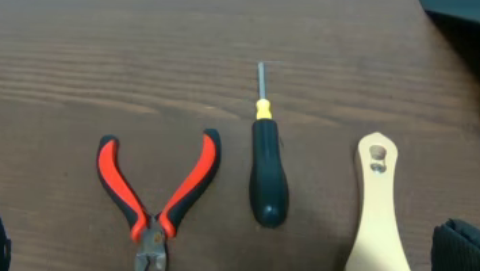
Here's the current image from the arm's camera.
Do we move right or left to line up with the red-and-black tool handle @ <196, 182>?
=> Left
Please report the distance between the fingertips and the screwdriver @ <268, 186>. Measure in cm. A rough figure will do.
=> 17 cm
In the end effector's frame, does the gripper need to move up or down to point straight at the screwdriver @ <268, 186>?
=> Down
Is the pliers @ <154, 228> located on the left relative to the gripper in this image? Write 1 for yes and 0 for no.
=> 1
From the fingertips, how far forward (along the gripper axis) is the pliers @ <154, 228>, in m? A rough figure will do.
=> 0.12 m
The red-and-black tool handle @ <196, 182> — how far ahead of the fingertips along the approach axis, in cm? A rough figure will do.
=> 15 cm
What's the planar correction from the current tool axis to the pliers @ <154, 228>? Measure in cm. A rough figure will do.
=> Left by 4 cm, down by 11 cm
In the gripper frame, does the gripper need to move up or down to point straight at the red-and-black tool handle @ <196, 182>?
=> Down
